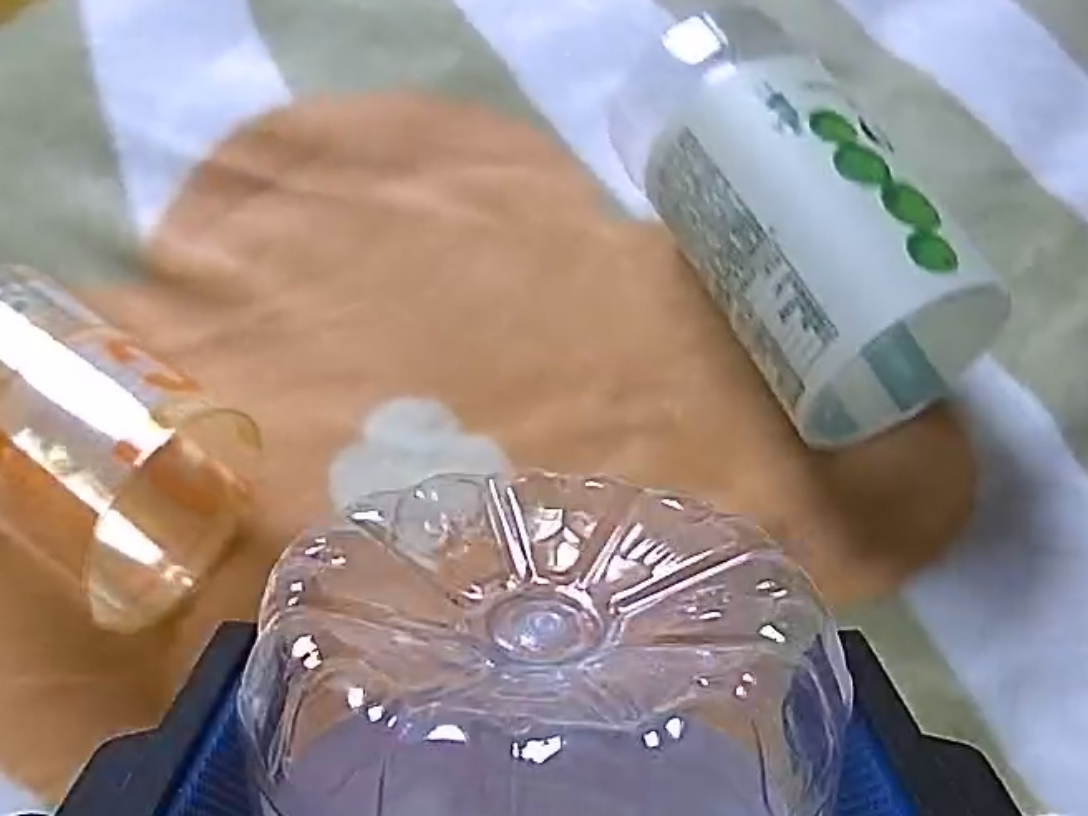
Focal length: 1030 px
If things can only be pushed rightward in the camera's view, which of the white-green cup @ (820, 236) or the amber cup @ (82, 443) should be pushed to widen the gap between them? Answer in JSON. -> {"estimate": "the white-green cup"}
For a viewer looking at a mirror reflection of this photo, which item sits on the right-hand side, the white-green cup @ (820, 236) or the amber cup @ (82, 443)? Answer in JSON. -> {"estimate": "the amber cup"}
In top-left-origin pixel coordinates, would checking whether the y of the white-green cup @ (820, 236) exceeds the y of the amber cup @ (82, 443) return true? Answer in JSON. -> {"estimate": "no"}
